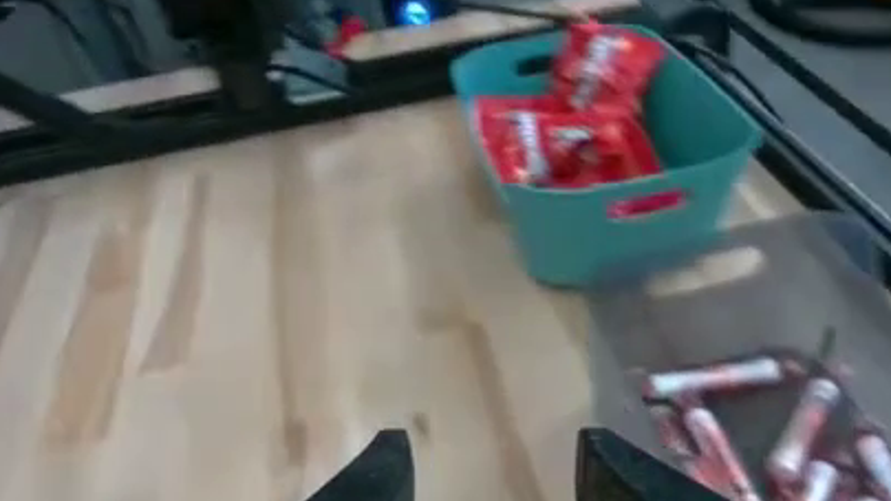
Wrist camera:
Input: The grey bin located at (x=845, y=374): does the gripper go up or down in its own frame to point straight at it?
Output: down
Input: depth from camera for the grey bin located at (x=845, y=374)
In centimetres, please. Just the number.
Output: 35.6
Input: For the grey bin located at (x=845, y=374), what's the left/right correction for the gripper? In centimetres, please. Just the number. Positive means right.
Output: +19.0
